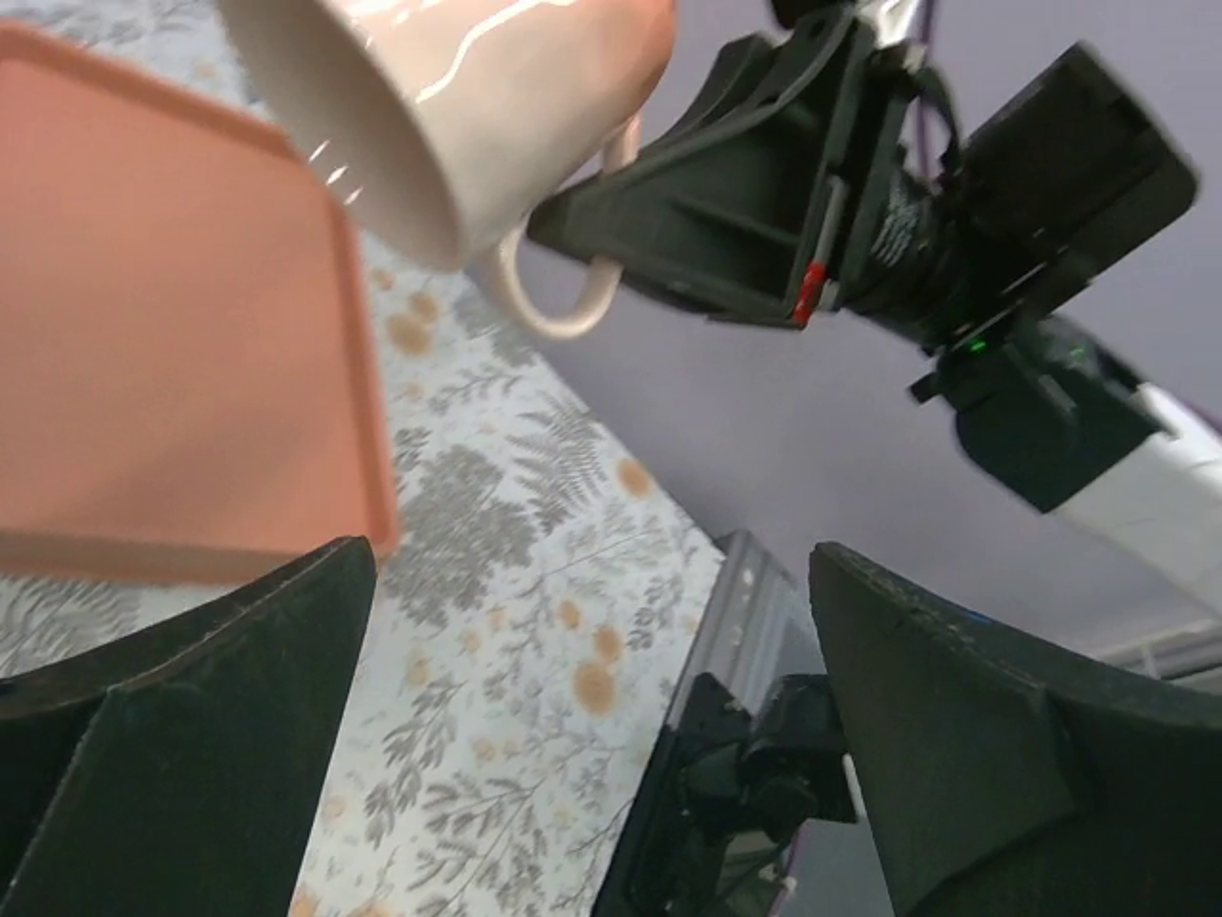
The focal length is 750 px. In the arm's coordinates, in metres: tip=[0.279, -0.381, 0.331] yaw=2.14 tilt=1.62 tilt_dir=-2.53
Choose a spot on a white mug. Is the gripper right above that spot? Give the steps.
White mug: at (440, 113)
Going straight down, the gripper lands at: (143, 874)
Offset right in the image ≈ -0.062 m, ignoring height (the point only appears right of the landing spot because of the viewpoint)
Offset up in the image ≈ 0.073 m
Image right, in the arm's axes = (cos(yaw), sin(yaw)) = (cos(2.14), sin(2.14)) = (-0.539, 0.842)
Image up, in the arm's axes = (-sin(yaw), cos(yaw)) = (-0.842, -0.539)
Move = offset right * image right + offset up * image up = -0.062 * (-0.539, 0.842) + 0.073 * (-0.842, -0.539) = (-0.028, -0.092) m
Goal = tip + move = (0.279, -0.381) + (-0.028, -0.092) = (0.251, -0.473) m
Length of the move = sqrt((-0.028)^2 + (-0.092)^2) = 0.096 m
Lined up (within 0.02 m)? 0.096 >= 0.02, so no
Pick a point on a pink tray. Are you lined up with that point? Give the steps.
Pink tray: at (193, 434)
Going straight down, the gripper lands at: (143, 874)
Offset right in the image ≈ -0.063 m, ignoring height (the point only appears right of the landing spot because of the viewpoint)
Offset up in the image ≈ 0.208 m
Image right, in the arm's axes = (cos(yaw), sin(yaw)) = (cos(2.14), sin(2.14)) = (-0.539, 0.842)
Image up, in the arm's axes = (-sin(yaw), cos(yaw)) = (-0.842, -0.539)
Move = offset right * image right + offset up * image up = -0.063 * (-0.539, 0.842) + 0.208 * (-0.842, -0.539) = (-0.141, -0.165) m
Goal = tip + move = (0.279, -0.381) + (-0.141, -0.165) = (0.138, -0.546) m
Length of the move = sqrt((-0.141)^2 + (-0.165)^2) = 0.217 m
Lined up (within 0.02 m)? 0.217 >= 0.02, so no
